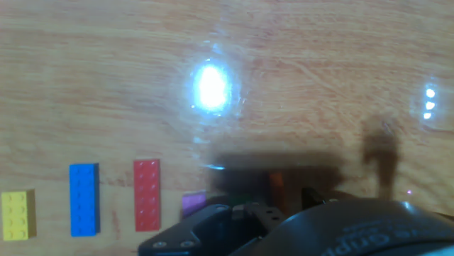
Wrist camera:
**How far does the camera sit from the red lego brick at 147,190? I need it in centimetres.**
22.0 centimetres.

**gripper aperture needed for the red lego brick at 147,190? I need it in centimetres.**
1.7 centimetres.

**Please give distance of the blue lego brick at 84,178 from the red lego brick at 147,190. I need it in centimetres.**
4.2 centimetres.

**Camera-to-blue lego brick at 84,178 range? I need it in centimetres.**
21.6 centimetres.

